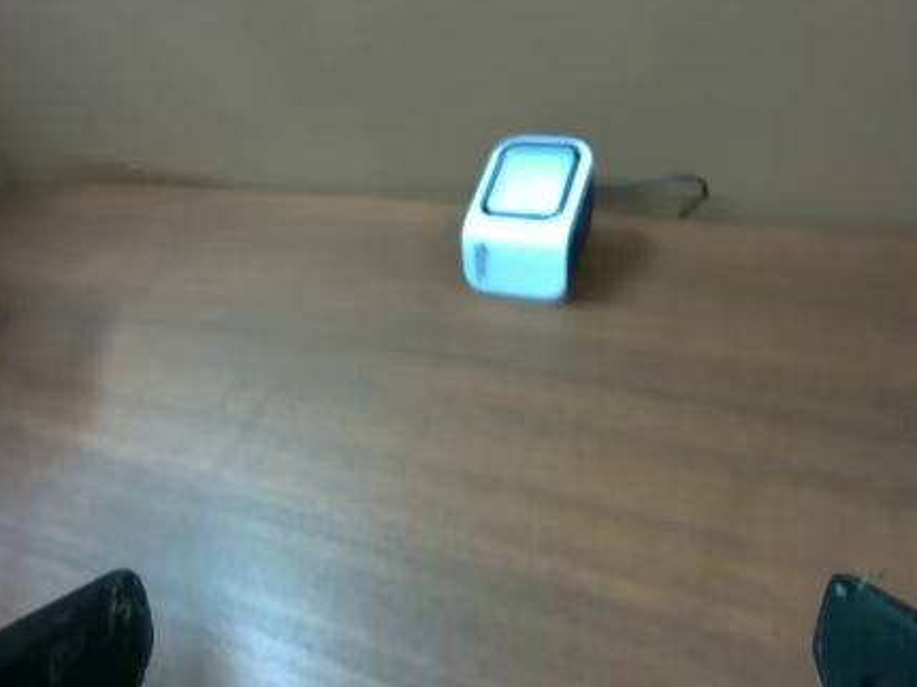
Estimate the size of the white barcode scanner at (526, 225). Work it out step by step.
True size ≈ 14.5 cm
Endpoints: (517, 298), (538, 135)
Apparent size = √((538 - 517)² + (298 - 135)²) = 164 px
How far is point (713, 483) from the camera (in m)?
0.411
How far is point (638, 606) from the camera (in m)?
0.358
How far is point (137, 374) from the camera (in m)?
0.572
